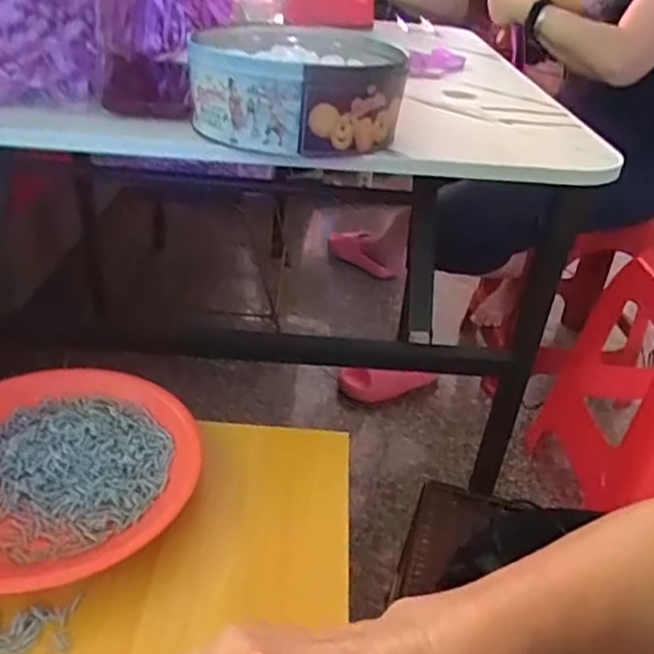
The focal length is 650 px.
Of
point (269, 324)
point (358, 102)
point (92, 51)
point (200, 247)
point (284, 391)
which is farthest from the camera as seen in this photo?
point (200, 247)

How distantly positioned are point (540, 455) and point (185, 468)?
3.275 ft

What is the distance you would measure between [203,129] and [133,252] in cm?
141.9

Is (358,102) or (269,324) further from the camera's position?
(269,324)

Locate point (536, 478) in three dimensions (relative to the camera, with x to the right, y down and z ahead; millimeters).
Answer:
(394, 284, 1223)

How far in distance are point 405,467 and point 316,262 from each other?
0.756 meters

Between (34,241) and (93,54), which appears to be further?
(34,241)

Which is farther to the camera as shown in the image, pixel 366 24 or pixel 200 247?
pixel 200 247

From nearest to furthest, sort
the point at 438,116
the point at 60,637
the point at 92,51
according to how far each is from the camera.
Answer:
the point at 60,637 < the point at 92,51 < the point at 438,116

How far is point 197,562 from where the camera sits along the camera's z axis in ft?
1.330

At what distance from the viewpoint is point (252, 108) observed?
52.5cm

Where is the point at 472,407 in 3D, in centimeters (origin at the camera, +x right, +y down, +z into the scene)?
(31.1, 17.1, 138.6)

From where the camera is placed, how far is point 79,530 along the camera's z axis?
414mm

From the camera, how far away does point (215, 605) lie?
0.388 metres

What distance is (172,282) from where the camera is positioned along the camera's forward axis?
1.981m

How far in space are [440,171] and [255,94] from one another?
16.9cm

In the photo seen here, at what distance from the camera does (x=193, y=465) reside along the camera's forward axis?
444 mm

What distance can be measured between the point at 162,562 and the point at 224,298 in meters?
1.603

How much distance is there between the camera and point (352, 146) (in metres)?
0.550

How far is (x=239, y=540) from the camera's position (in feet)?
1.394

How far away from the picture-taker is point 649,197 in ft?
3.995

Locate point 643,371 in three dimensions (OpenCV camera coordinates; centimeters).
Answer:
(57.2, 8.1, 117.4)

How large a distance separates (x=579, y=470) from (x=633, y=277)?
15.19 inches
